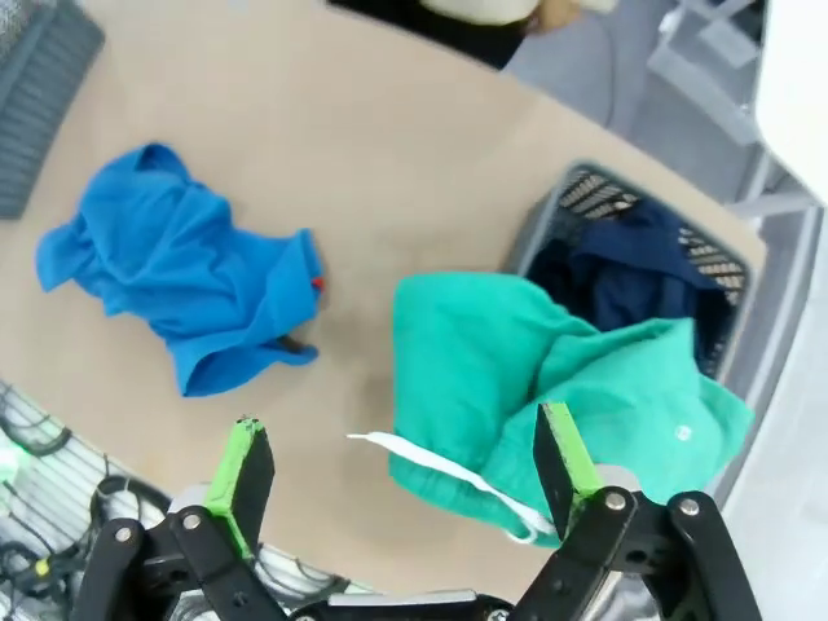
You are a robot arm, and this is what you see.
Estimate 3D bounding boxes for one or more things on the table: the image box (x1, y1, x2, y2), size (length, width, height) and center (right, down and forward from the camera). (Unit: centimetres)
1. blue cloth: [36, 144, 322, 396], [30.7, 17.7, 11.1], [-22.8, -4.6, 42.0] cm

